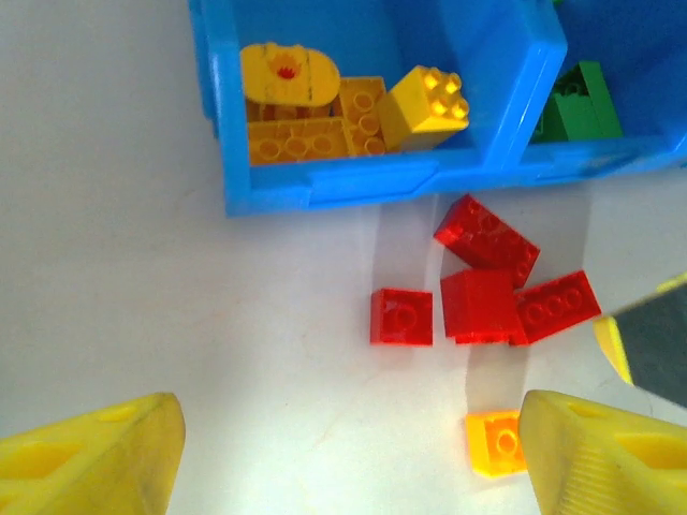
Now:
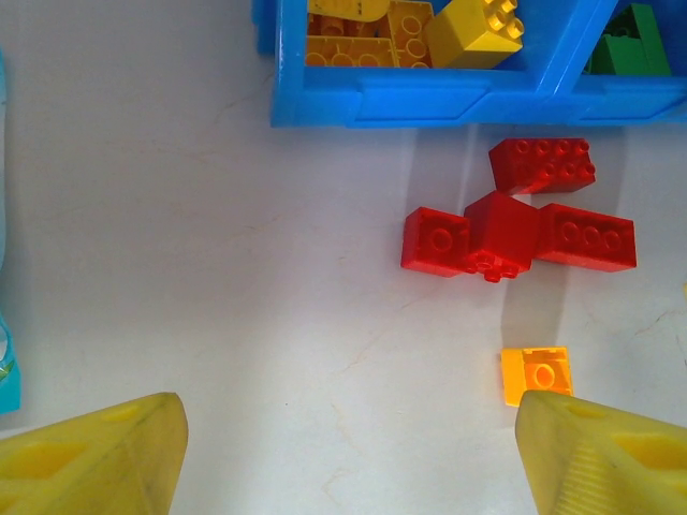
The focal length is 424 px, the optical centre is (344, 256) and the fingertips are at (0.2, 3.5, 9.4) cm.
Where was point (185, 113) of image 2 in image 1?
[144, 204]
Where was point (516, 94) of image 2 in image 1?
[465, 170]
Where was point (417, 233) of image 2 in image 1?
[381, 312]
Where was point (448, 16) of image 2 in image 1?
[396, 98]
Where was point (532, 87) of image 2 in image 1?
[480, 162]
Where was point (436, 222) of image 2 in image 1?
[399, 300]
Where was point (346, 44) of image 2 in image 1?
[299, 127]
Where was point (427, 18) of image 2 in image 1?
[379, 94]
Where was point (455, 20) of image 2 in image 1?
[402, 103]
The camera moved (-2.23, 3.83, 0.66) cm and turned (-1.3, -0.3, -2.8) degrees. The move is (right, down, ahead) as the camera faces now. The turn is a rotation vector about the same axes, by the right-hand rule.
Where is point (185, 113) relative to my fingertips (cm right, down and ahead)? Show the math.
In image 1: (144, 204)
Lens distortion: small
With the camera's turn undone = (144, 204) rotated by (1.3, 0.3, 2.8) degrees = (149, 185)
Parallax in y = 185 - 113 = 72 px
Pixels from centre = 185 - 256 = -71 px
Depth = (focal length × move down - pixels from centre × move ahead) / parallax = (424 × 3.83 - (-71) × 0.66) / 72 = (1623.92 - (-46.86)) / 72 = 1670.78 / 72 = 23.2 cm
Right of the camera = (x - centre x) × depth / focal length = (185 - 344) × 23.2 / 424 = -8.7 cm
Down from the camera = (y - centre y) × depth / focal length = (113 - 256) × 23.2 / 424 = -7.8 cm
From the fingertips = (right, down, depth) - fingertips = (-8.7, -7.8, 23.2) - (0.2, 3.5, 9.4) = (-8.9, -11.3, 13.8) cm
Between the fingers? no
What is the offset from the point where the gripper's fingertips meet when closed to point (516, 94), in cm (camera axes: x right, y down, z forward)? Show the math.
In image 1: (465, 170)
Lens distortion: small
With the camera's turn undone = (465, 170) rotated by (1.3, 0.3, 2.8) degrees = (472, 166)
Parallax in y = 166 - 94 = 72 px
Pixels from centre = 166 - 256 = -90 px
Depth = (focal length × move down - pixels from centre × move ahead) / parallax = (424 × 3.83 - (-90) × 0.66) / 72 = (1623.92 - (-59.4)) / 72 = 1683.32 / 72 = 23.4 cm
Right of the camera ≈ 9.6 cm
Down from the camera ≈ -9.0 cm
From the fingertips = (right, down, depth) - fingertips = (9.6, -9.0, 23.4) - (0.2, 3.5, 9.4) = (9.4, -12.5, 14.0) cm
Between the fingers? no
